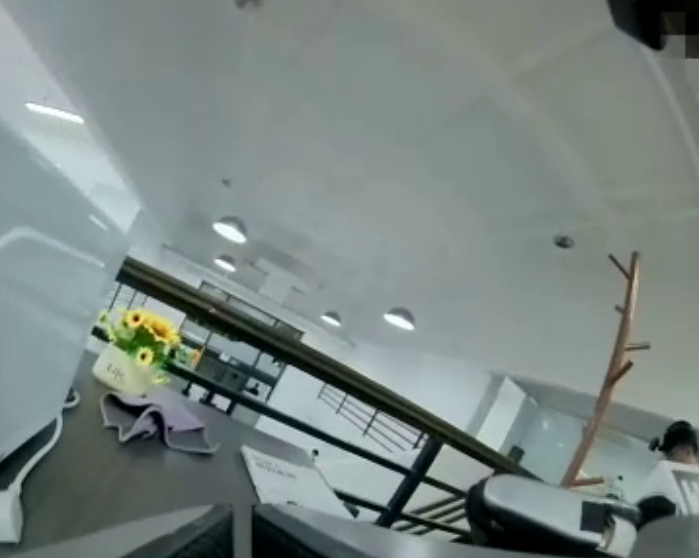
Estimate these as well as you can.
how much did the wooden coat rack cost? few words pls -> Can't tell from the photo.
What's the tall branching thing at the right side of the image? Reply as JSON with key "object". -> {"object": "coat rack"}
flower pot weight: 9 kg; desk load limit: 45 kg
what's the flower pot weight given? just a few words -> 9 kg
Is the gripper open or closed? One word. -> Closed
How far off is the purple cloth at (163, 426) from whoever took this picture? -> 0.33 m
